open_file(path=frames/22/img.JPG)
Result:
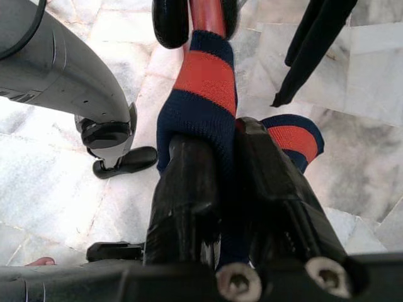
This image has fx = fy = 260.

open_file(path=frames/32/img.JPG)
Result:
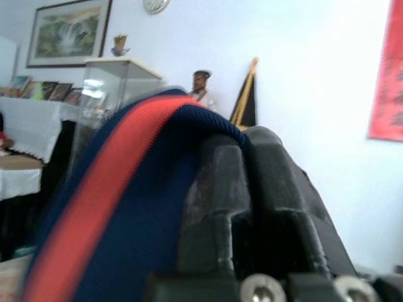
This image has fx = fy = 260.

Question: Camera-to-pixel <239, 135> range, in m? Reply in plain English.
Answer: Maybe 0.081 m.

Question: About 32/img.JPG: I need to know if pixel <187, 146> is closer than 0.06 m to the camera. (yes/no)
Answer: No.

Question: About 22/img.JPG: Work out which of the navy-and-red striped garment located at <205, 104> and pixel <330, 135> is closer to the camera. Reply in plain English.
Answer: Should be the navy-and-red striped garment located at <205, 104>.

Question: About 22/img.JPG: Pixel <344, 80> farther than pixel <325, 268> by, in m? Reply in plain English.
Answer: Roughly 0.733 m.

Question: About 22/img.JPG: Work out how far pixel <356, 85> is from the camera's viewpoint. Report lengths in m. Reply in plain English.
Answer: I'd estimate 0.782 m.

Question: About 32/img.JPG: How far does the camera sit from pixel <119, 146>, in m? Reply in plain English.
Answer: Depth: 0.080 m.

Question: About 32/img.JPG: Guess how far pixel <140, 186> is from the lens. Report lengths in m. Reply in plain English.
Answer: Maybe 0.087 m.

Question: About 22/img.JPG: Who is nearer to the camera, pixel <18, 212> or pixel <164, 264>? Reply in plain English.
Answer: That's pixel <164, 264>.

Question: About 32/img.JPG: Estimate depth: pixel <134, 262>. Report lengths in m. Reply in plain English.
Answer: I'd say 0.084 m.

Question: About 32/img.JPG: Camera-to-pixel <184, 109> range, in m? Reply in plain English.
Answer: Around 0.086 m.

